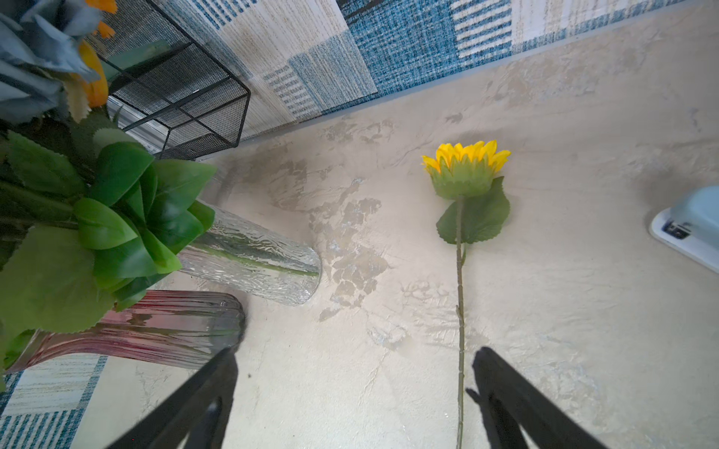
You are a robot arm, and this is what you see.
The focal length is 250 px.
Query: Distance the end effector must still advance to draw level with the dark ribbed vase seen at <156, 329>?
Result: 6.1 inches
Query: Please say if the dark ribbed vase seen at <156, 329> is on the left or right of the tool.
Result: left
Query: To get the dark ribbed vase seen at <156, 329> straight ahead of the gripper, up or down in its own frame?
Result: down
